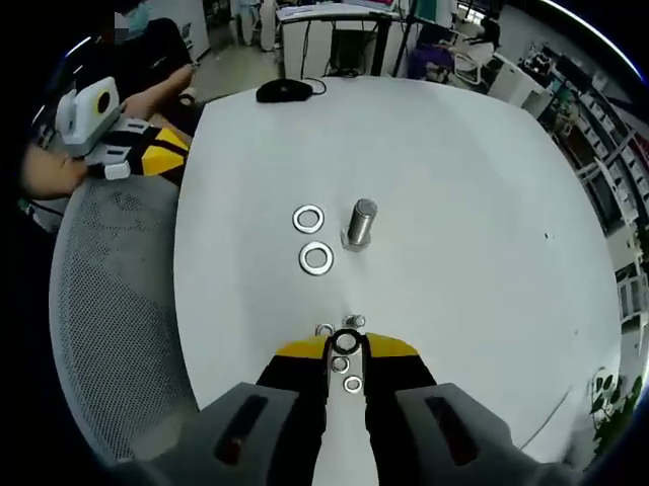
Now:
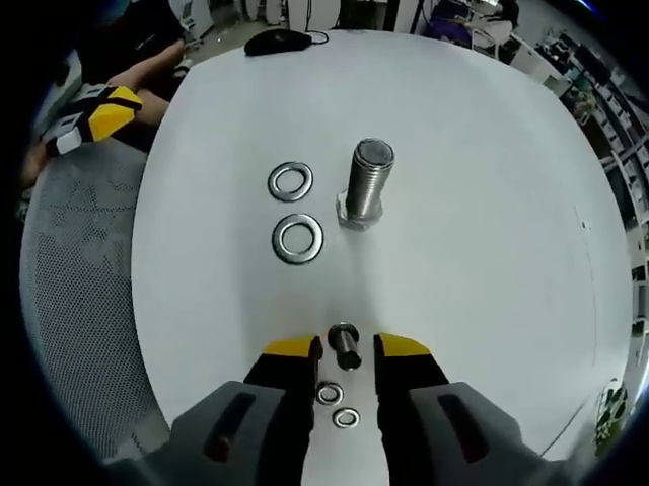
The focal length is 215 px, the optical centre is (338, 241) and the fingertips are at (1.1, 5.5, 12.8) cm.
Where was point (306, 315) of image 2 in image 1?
[322, 315]
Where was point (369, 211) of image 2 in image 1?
[362, 240]
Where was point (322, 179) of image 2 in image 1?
[330, 217]
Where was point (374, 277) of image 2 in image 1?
[368, 283]
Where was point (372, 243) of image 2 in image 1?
[365, 260]
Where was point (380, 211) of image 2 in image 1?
[369, 239]
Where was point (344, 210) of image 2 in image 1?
[346, 238]
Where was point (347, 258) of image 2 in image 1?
[350, 272]
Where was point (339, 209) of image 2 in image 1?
[343, 238]
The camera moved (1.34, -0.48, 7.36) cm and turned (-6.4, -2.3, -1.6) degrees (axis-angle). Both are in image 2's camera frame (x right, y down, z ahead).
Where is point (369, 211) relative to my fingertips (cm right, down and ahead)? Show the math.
Match in image 1: (362, 240)
Lens distortion: small
Without the rotation = (362, 240) rotated by (6.4, 2.3, 1.6) degrees = (371, 217)
Parallax in y = 217 - 211 = 6 px, too small to triangulate
Depth by eye ≈ 13.5 cm
Right of the camera = (x - centre x) × depth / focal length = (369 - 338) × 13.5 / 215 = 1.9 cm
Down from the camera = (y - centre y) × depth / focal length = (211 - 241) × 13.5 / 215 = -1.9 cm
From the fingertips = (right, down, depth) - fingertips = (1.9, -1.9, 13.5) - (1.1, 5.5, 12.8) = (0.8, -7.4, 0.7) cm
Between the fingers? no
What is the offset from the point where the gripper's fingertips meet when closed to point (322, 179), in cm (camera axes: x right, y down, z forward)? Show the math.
Match in image 1: (330, 217)
Lens distortion: small
Without the rotation = (330, 217) rotated by (6.4, 2.3, 1.6) degrees = (340, 192)
Parallax in x = 340 - 322 = 18 px
Pixels from centre = 340 - 338 = 2 px
Depth = (focal length × move right - pixels from centre × move ahead) / parallax = (215 × 1.34 - 2 × 7.36) / 18 = (288.1 - 14.72) / 18 = 273.38 / 18 = 15.2 cm
Right of the camera = (x - centre x) × depth / focal length = (322 - 338) × 15.2 / 215 = -1.1 cm
Down from the camera = (y - centre y) × depth / focal length = (179 - 241) × 15.2 / 215 = -4.4 cm
From the fingertips = (right, down, depth) - fingertips = (-1.1, -4.4, 15.2) - (1.1, 5.5, 12.8) = (-2.2, -9.9, 2.4) cm
Between the fingers? no
